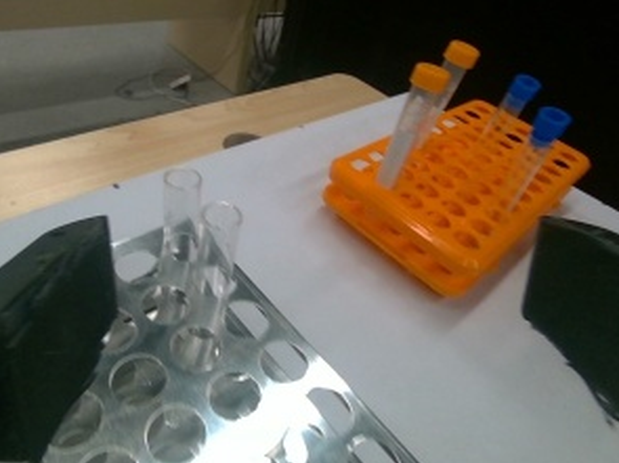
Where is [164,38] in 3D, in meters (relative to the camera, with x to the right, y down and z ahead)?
(-0.716, -0.953, 2.182)

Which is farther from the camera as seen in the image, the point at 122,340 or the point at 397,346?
the point at 397,346

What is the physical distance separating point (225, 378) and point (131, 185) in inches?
8.61

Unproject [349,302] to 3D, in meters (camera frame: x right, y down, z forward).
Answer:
(0.025, 0.047, 0.302)

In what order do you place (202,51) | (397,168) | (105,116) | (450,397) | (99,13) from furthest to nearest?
(202,51), (105,116), (99,13), (397,168), (450,397)

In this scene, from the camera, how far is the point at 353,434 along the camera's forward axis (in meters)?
0.159

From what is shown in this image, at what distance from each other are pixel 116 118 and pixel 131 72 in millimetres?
387

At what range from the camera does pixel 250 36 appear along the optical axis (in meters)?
1.767

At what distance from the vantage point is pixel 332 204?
0.346m

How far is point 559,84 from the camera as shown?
99.5cm

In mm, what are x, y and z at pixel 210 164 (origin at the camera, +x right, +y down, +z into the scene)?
(-83, -56, 376)

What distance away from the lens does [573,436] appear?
0.271 m

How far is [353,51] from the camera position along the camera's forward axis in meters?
1.386

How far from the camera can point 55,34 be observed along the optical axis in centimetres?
195.5

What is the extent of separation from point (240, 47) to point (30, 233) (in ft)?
5.516

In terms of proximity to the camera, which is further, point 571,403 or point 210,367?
point 571,403

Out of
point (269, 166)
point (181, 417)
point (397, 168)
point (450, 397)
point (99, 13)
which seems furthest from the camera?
point (99, 13)

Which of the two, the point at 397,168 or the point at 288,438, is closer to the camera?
the point at 288,438

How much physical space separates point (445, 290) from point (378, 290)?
0.043 metres

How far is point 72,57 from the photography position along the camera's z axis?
1.838m

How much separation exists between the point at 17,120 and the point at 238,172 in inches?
57.18

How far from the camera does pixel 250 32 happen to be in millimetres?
1754

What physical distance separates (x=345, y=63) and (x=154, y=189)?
120.2 cm
